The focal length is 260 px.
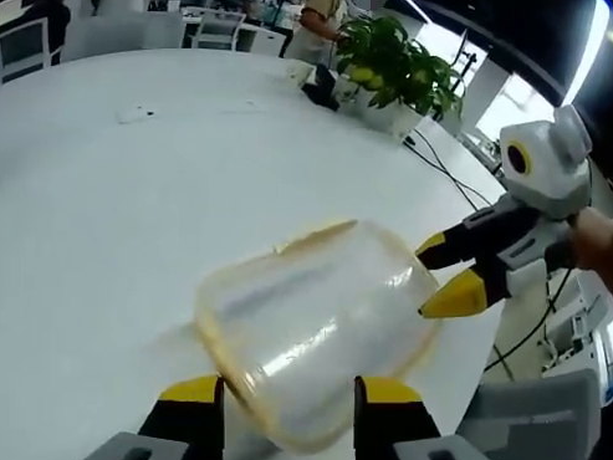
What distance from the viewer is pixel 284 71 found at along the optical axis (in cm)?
80.2

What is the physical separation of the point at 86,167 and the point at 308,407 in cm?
33.0

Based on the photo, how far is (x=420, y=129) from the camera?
103.1 centimetres

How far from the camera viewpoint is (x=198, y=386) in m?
0.086

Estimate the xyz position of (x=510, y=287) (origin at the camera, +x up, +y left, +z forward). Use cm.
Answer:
(-3.3, -13.6, 13.2)

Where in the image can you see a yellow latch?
[315, 235]

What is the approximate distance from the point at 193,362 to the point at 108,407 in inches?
2.83

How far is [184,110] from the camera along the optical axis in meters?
0.373

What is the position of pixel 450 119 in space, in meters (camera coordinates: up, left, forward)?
(1.438, -1.835, 2.785)

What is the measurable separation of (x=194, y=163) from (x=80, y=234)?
0.522ft

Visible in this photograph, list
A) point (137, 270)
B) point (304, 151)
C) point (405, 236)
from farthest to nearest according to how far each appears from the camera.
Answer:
1. point (304, 151)
2. point (405, 236)
3. point (137, 270)

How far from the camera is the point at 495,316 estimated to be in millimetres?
348

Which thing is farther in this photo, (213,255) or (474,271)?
(213,255)

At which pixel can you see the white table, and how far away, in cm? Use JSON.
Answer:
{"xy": [85, 197], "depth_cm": 19.5}

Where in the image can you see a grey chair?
(539,417)

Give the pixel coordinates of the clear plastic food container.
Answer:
(315, 328)

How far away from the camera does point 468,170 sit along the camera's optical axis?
96.2 cm

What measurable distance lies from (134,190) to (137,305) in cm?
12.9

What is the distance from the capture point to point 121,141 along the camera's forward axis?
268mm

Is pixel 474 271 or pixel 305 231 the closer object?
pixel 474 271

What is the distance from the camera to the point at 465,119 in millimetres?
3889

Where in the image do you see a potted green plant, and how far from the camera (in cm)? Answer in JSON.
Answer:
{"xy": [389, 67], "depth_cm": 54.7}
